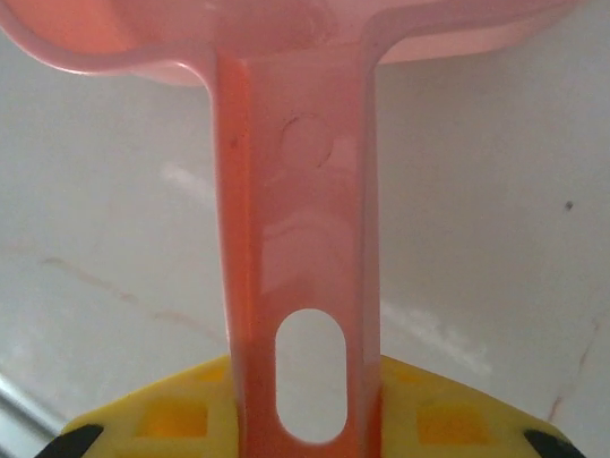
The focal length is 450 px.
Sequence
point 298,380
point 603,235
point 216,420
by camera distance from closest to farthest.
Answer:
point 216,420, point 603,235, point 298,380

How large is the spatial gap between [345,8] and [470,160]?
4.8 cm

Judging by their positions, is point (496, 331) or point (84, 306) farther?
point (84, 306)

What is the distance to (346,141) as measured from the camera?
0.231ft

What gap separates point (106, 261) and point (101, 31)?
0.261 ft

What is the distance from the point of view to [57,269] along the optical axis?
0.162 m

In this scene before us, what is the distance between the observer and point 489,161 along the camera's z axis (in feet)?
0.358

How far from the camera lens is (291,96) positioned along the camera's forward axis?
7.1cm

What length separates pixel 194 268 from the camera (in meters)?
0.143

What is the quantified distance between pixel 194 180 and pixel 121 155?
0.087 ft

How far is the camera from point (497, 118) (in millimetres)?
106

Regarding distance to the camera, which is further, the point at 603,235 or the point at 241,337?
the point at 603,235

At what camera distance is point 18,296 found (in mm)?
171

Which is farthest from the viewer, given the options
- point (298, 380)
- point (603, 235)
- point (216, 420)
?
point (298, 380)

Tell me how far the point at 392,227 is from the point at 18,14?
0.317ft

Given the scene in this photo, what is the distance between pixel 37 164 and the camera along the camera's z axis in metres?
0.152

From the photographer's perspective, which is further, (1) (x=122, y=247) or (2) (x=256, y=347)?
(1) (x=122, y=247)

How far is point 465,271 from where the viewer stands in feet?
0.386

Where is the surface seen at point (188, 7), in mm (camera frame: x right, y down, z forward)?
(-30, -57, 112)

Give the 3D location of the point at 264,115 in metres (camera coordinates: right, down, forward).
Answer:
(-0.007, -0.019, 0.072)

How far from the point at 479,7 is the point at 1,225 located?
0.569ft

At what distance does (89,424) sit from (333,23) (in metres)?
0.097

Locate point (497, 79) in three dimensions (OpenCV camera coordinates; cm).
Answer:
(4.6, -3.5, 10.4)
